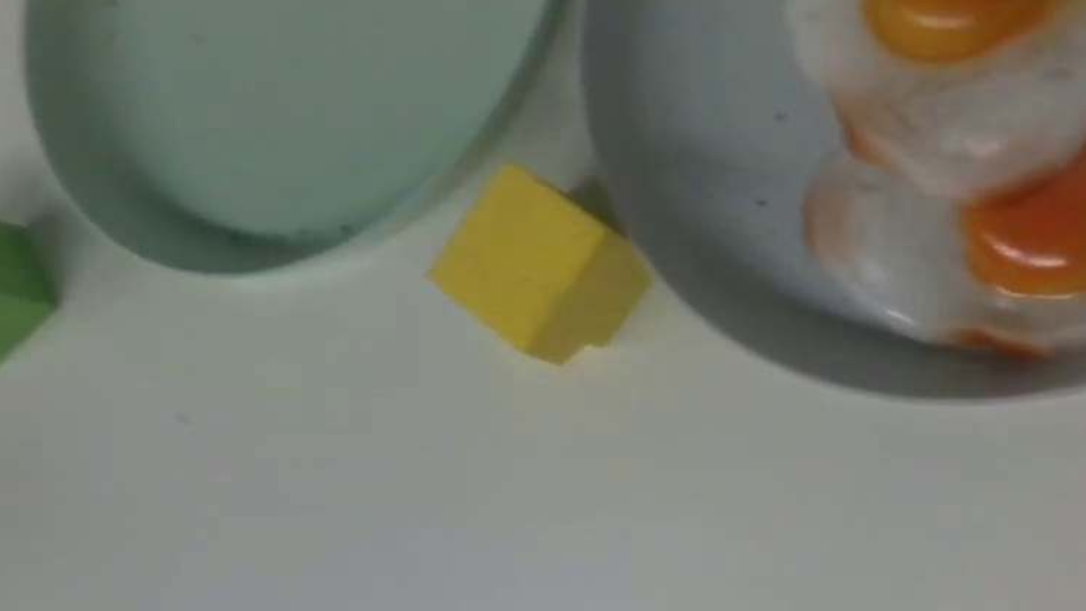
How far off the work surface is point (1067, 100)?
Approximately 0.7 inches.
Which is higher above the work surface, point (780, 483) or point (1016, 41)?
Point (1016, 41).
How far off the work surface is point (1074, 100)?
Approximately 0.7 inches.
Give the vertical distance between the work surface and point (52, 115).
Approximately 0.8 inches.
